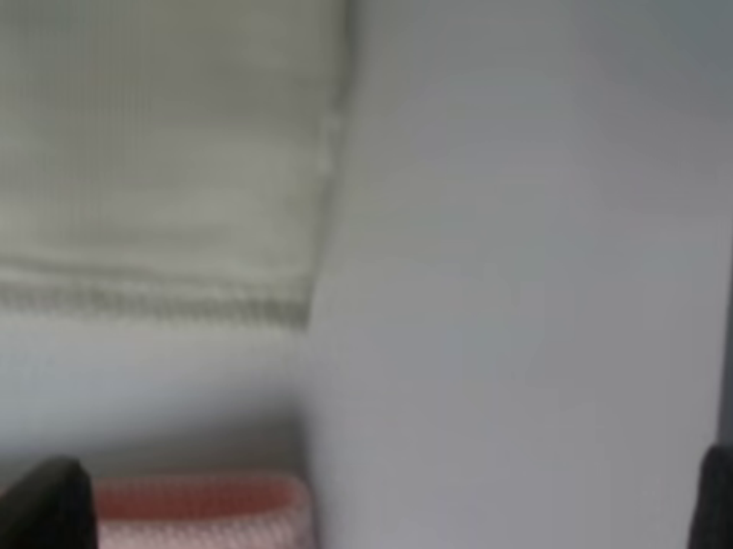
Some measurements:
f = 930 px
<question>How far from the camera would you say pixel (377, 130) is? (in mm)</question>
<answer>around 149 millimetres</answer>
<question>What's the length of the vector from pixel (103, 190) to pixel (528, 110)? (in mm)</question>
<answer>around 69 millimetres</answer>
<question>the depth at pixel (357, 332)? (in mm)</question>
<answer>around 159 millimetres</answer>
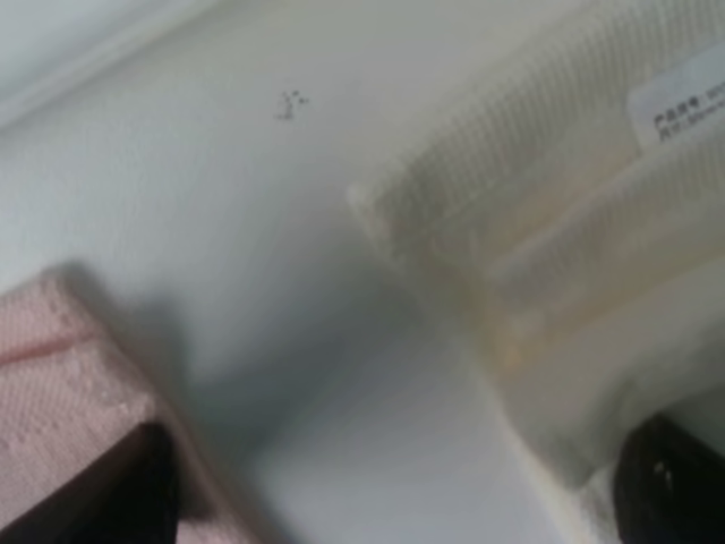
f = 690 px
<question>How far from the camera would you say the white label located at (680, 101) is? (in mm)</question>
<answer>around 99 millimetres</answer>
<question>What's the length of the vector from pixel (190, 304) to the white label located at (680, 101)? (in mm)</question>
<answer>around 78 millimetres</answer>
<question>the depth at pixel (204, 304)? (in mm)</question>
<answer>around 106 millimetres</answer>
